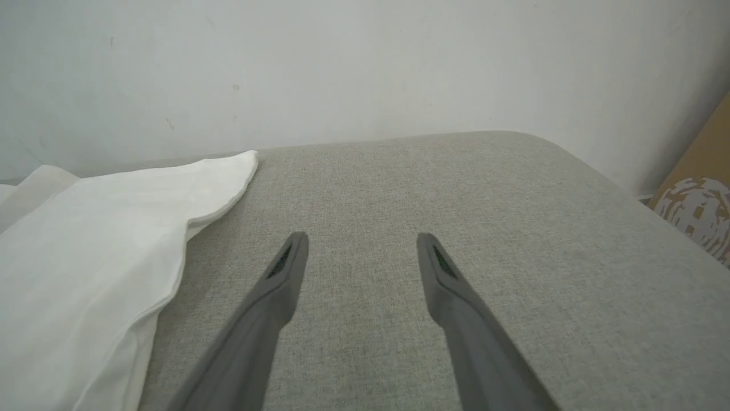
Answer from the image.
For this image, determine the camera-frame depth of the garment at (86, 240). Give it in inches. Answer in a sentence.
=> Looking through the camera, the garment at (86, 240) is about 8.2 in away.
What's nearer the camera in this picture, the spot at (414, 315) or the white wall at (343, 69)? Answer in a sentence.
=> Between the spot at (414, 315) and the white wall at (343, 69), the one more in the foreground is the spot at (414, 315).
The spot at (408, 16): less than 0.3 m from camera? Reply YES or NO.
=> NO.
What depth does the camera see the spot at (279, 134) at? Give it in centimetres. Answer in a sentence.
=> Looking through the camera, the spot at (279, 134) is about 49.3 cm away.
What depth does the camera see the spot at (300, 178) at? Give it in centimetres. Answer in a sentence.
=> In camera coordinates, the spot at (300, 178) has a depth of 27.7 cm.
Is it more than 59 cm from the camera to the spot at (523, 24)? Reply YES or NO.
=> NO.
